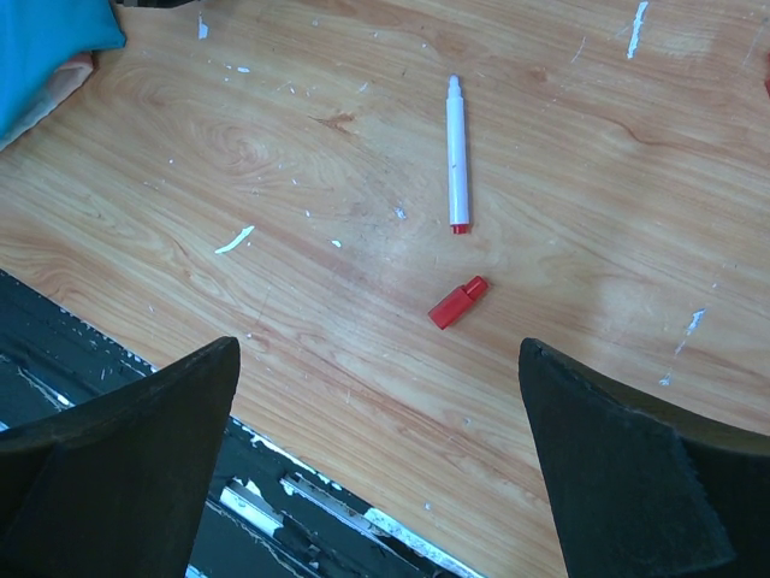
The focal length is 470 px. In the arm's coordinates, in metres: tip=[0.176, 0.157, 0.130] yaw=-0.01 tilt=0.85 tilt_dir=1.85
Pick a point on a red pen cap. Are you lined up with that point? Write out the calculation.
Red pen cap: pixel (458, 301)
Going straight down, the gripper lands at: (432, 311)
Error right in the image ≈ 0.015 m
Error up in the image ≈ 0.006 m
Image right, in the arm's axes = (cos(yaw), sin(yaw)) = (cos(-0.01), sin(-0.01)) = (1.000, -0.010)
Image up, in the arm's axes = (-sin(yaw), cos(yaw)) = (0.010, 1.000)
Move = error right × image right + error up × image up = 0.015 × (1.000, -0.010) + 0.006 × (0.010, 1.000) = (0.015, 0.006) m
Target = tip + move = (0.176, 0.157) + (0.015, 0.006) = (0.191, 0.163) m
Length of the move = √(0.015² + 0.006²) = 0.016 m
Lined up (within 0.02 m)? 0.016 < 0.02, so yes
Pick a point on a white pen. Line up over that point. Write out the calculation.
White pen: pixel (455, 111)
Going straight down, the gripper lands at: (432, 311)
Error right in the image ≈ 0.012 m
Error up in the image ≈ 0.106 m
Image right, in the arm's axes = (cos(yaw), sin(yaw)) = (cos(-0.01), sin(-0.01)) = (1.000, -0.010)
Image up, in the arm's axes = (-sin(yaw), cos(yaw)) = (0.010, 1.000)
Move = error right × image right + error up × image up = 0.012 × (1.000, -0.010) + 0.106 × (0.010, 1.000) = (0.013, 0.106) m
Target = tip + move = (0.176, 0.157) + (0.013, 0.106) = (0.189, 0.263) m
Length of the move = √(0.013² + 0.106²) = 0.107 m
Lined up before the move (within 0.02 m)? 0.107 ≥ 0.02, so no
